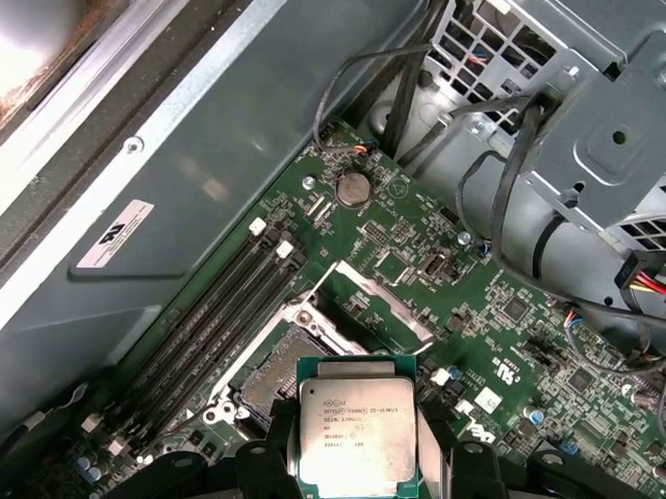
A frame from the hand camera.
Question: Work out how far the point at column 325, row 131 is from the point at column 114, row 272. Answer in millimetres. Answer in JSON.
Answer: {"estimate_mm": 143}

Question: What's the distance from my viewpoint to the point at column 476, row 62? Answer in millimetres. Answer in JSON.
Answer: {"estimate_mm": 225}

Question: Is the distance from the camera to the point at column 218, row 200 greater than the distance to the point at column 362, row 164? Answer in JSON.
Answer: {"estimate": false}

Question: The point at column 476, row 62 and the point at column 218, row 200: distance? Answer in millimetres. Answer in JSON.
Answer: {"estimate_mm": 159}

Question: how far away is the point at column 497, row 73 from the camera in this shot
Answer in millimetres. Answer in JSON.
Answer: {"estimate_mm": 219}

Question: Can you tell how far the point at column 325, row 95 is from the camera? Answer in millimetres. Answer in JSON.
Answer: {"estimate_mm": 212}

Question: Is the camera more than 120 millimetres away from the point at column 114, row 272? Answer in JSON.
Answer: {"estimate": true}

